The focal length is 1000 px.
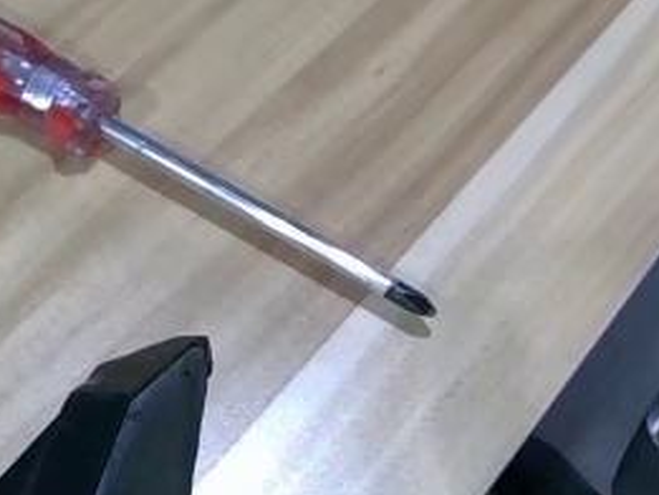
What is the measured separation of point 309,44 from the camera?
28.8 cm

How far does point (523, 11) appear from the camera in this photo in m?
0.302

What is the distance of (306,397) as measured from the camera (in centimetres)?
23.8

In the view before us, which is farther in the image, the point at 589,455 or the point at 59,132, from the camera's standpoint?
the point at 589,455

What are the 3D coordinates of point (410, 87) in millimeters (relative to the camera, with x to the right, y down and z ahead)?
(23, -45, 285)

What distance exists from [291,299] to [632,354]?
2.371ft

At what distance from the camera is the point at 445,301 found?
254mm

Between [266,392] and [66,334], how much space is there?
4.9cm

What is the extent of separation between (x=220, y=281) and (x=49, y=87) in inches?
2.53

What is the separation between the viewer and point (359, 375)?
24.2cm

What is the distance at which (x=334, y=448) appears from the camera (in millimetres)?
233

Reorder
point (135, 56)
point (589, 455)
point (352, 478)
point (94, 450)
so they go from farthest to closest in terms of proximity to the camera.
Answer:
point (589, 455), point (135, 56), point (352, 478), point (94, 450)

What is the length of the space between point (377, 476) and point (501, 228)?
77 millimetres

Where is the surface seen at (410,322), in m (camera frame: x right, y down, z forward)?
(0.020, 0.019, 0.250)

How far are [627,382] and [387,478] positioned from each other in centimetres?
71.4

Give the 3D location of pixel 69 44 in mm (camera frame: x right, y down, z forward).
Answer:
(-70, -54, 279)

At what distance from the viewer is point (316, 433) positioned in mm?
234

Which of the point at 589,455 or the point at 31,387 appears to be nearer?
the point at 31,387

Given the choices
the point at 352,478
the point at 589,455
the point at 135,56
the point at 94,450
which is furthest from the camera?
the point at 589,455

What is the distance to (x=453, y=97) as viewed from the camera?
28.4 centimetres

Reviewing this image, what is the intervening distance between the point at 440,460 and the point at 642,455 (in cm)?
37.5

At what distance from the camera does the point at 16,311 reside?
0.242m
